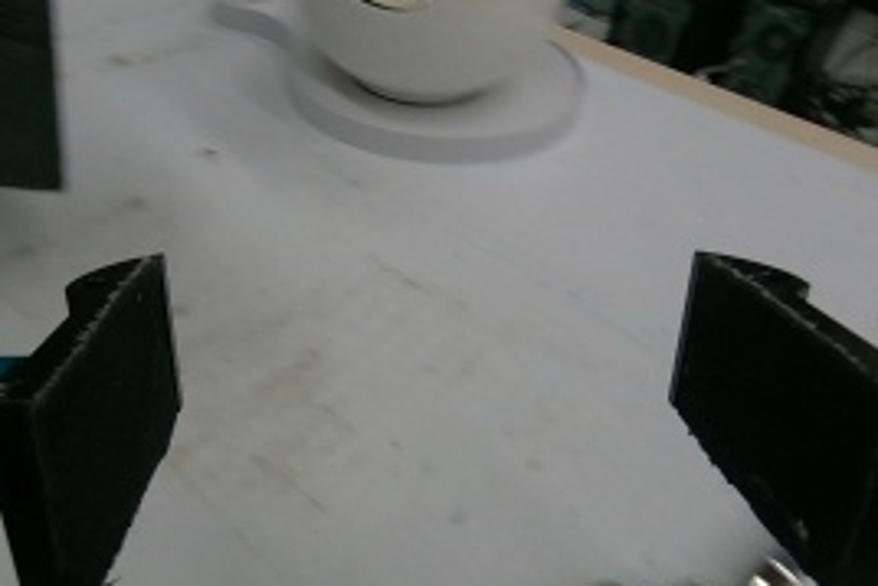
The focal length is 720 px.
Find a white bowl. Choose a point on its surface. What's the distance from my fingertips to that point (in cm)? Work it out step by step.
Where the fingertips would meet: at (425, 377), depth ~ 11.2 cm
White bowl: at (430, 14), depth ~ 30.5 cm
Forward = object depth - fingertip depth = 30.5 - 11.2 = 19.3 cm
Right of the fingertips ~ 1.8 cm
Down from the fingertips ~ -14.5 cm
Distance = sqrt(forward**2 + right**2 + down**2) = sqrt(19.3**2 + 1.8**2 + (-14.5)**2) = 24.2 cm
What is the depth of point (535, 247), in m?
0.308
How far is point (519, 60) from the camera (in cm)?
34.6
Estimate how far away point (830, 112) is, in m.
1.740
